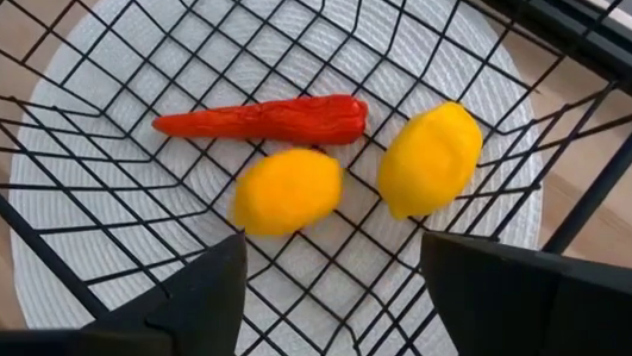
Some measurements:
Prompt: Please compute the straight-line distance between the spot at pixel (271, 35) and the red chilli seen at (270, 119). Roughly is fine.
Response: about 8 cm

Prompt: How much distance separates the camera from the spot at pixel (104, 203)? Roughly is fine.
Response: about 27 cm

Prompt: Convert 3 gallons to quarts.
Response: 12 quarts

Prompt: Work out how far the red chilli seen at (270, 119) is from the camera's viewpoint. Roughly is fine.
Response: about 25 cm

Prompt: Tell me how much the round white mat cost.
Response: I can't tell what the mat cost from the photo.

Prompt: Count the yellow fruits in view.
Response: There are two yellow fruits.

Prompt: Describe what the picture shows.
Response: A dark gripper is above a black wire basket with a red chilli and yellow lemons in it, over a round white mat on a wooden surface.

